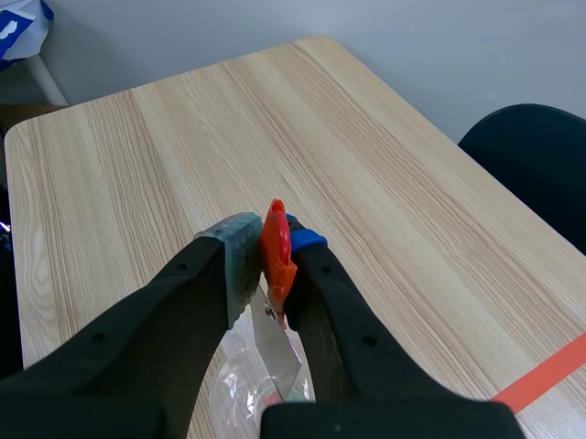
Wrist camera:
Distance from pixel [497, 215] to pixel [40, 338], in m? Roughly 0.542 meters.
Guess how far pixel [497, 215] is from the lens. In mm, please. Roughly 451 millimeters.
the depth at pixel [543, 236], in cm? Roughly 43.2 centimeters.
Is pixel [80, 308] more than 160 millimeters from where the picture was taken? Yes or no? Yes.
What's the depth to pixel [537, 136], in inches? Roughly 18.2 inches.
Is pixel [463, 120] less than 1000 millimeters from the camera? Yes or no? Yes.
